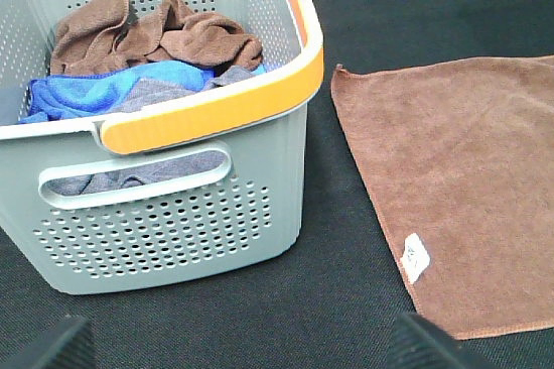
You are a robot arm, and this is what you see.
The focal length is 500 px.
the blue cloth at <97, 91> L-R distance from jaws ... 0.133 m to the left
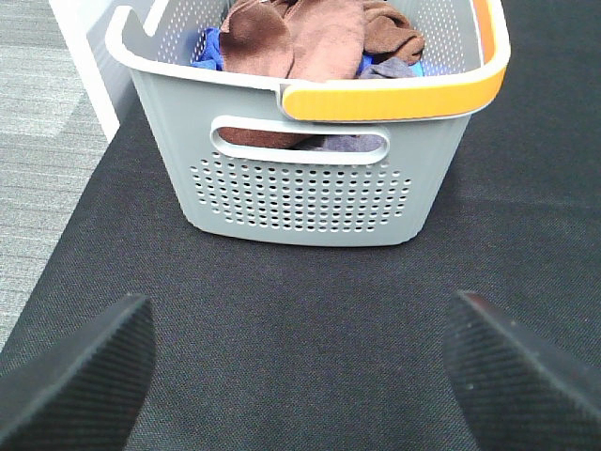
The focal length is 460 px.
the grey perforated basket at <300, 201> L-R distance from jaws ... 0.005 m to the right
